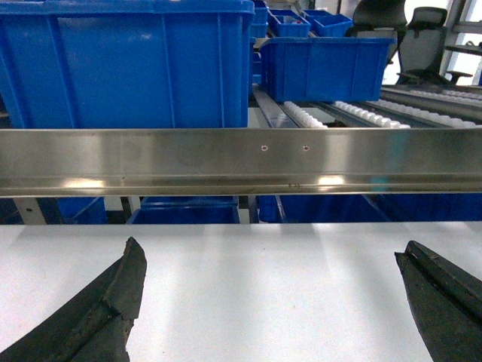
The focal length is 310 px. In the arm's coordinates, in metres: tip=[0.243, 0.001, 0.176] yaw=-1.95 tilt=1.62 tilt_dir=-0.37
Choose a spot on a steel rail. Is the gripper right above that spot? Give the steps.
Steel rail: pixel (241, 160)
Spot straight below the gripper: below the picture
Offset right in the picture ≈ -0.020 m
Offset up in the picture ≈ 0.317 m
Picture right, in the arm's axes = (cos(yaw), sin(yaw)) = (cos(-1.95), sin(-1.95)) = (-0.370, -0.929)
Picture up, in the arm's axes = (-sin(yaw), cos(yaw)) = (0.929, -0.370)
Move = offset right * picture right + offset up * picture up = -0.020 * (-0.370, -0.929) + 0.317 * (0.929, -0.370) = (0.302, -0.099) m
Target = tip + move = (0.243, 0.001) + (0.302, -0.099) = (0.545, -0.098) m
Distance to move = sqrt(0.302^2 + (-0.099)^2) = 0.318 m
Lined up (within 0.02 m)? 0.318 >= 0.02, so no
